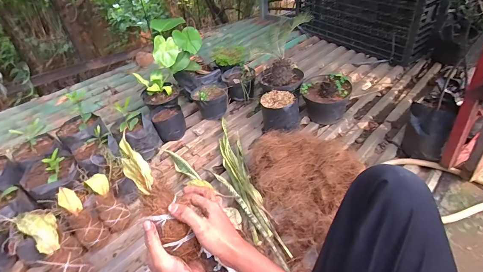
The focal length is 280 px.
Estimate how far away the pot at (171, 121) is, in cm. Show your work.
Opposite edges: (165, 106), (173, 141)
Actual size ≈ 15.8 cm
Size in the image = √((173 − 165)² + (141 − 106)²) = 36 px
Distance from the camera = focal length × actual size / size in the image = 280 × 15.8 / 36 = 122.9 cm
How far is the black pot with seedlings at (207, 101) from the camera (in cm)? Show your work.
Opposite edges: (191, 98), (228, 98)
Actual size ≈ 17.8 cm
Size in the image = 228 − 191 = 37 px
Distance from the camera = focal length × actual size / size in the image = 280 × 17.8 / 37 = 134.7 cm
